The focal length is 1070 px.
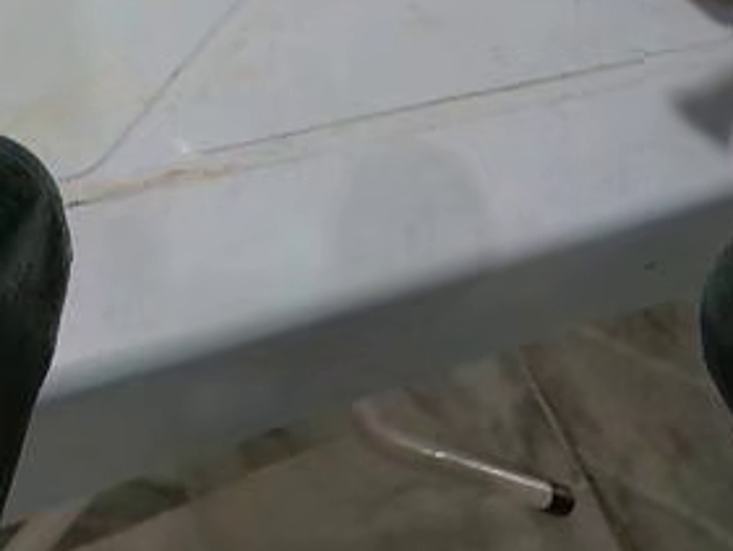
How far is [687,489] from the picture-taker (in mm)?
1019

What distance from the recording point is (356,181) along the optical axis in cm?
18.9

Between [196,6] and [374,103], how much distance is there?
1.59 inches

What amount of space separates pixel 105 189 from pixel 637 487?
906 millimetres

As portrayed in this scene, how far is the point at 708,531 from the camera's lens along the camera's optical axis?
1.00 m

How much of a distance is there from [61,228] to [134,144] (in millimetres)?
85

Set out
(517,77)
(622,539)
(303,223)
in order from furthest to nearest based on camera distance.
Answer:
(622,539)
(517,77)
(303,223)

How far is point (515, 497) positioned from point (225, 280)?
0.83 metres

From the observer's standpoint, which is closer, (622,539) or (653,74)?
(653,74)

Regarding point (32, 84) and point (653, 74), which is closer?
point (32, 84)

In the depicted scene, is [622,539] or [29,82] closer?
[29,82]

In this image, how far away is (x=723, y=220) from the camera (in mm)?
217

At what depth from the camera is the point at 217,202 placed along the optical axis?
7.08 inches

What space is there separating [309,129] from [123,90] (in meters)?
0.03

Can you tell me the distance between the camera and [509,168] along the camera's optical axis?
199mm

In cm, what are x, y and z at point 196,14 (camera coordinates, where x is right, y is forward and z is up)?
(-3.3, 20.3, 5.1)

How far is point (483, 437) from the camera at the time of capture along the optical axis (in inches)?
39.21

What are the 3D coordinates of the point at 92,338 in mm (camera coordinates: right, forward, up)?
(-42, 161, -9)

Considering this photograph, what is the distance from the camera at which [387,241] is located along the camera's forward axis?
18.4 cm

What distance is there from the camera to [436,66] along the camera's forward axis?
8.27 inches

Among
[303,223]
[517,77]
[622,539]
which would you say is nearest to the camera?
[303,223]

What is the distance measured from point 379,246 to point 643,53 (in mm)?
82

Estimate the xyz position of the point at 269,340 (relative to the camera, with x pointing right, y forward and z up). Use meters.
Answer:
(-0.016, 0.174, -0.010)
